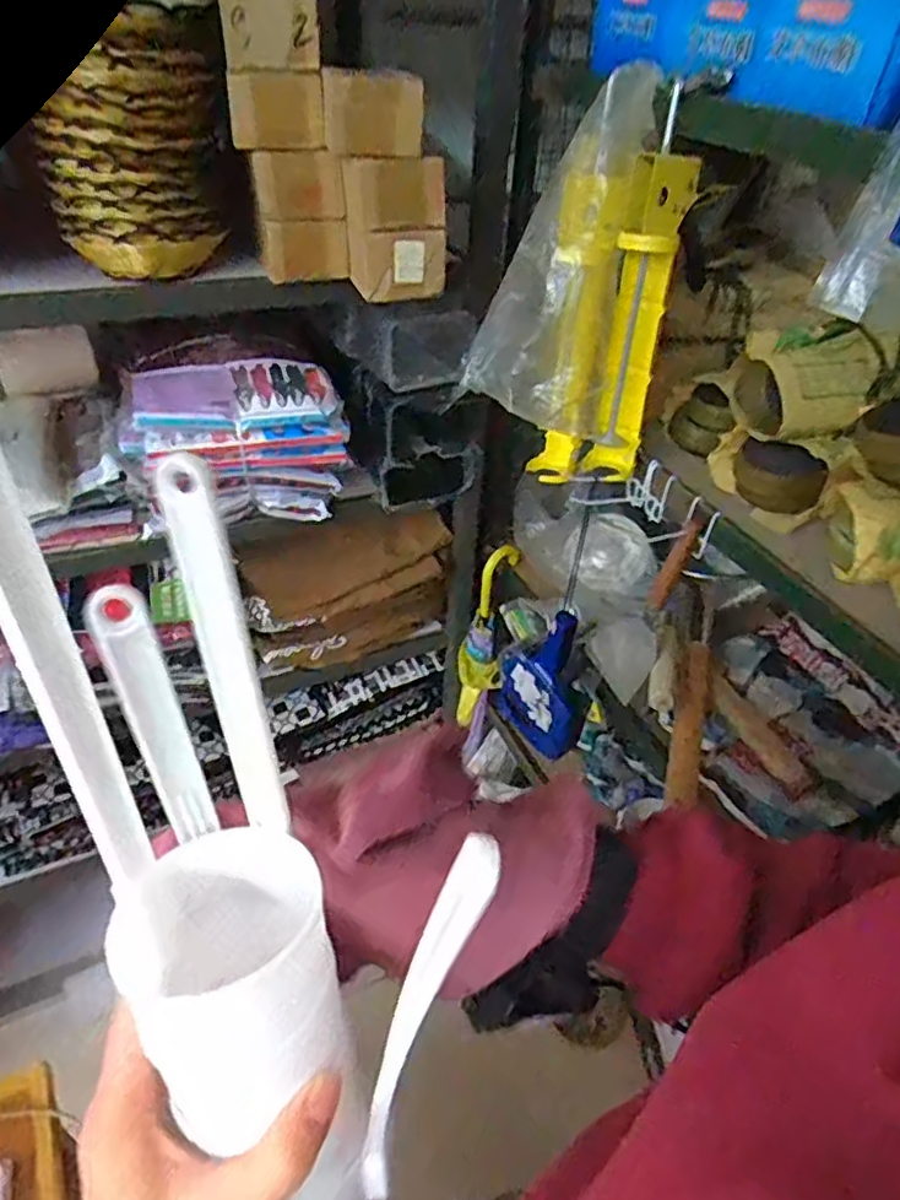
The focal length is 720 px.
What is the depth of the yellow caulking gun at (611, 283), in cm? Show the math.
Edges: (676, 76), (585, 472)
Physical span ≈ 39.4 cm
Span in the image = √((676 - 585)² + (472 - 76)²) = 406 px
Distance from the camera = focal length · physical span / span in the image = 720 · 39.4 / 406 = 69.9 cm
